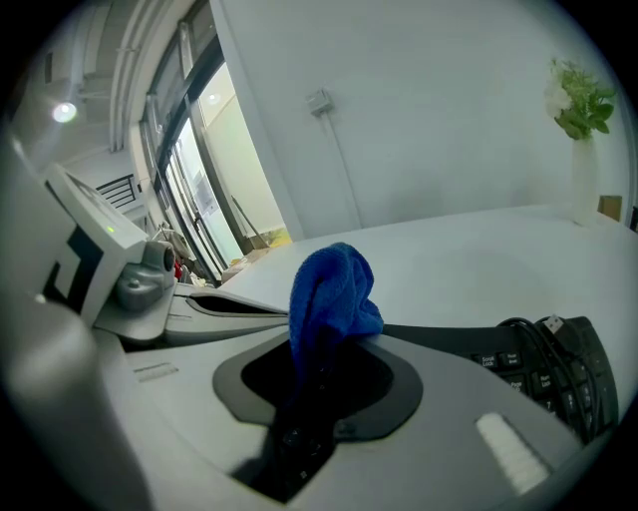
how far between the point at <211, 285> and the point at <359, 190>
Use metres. Best guess: 3.204 metres.
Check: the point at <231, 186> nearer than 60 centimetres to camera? nope
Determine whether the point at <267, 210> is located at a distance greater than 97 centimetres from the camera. yep
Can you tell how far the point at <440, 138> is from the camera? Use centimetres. Roughly 34.6 centimetres.
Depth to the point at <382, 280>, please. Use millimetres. I'd say 217 millimetres.
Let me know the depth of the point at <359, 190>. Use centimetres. The point at <359, 190> sits about 55.1 centimetres away.
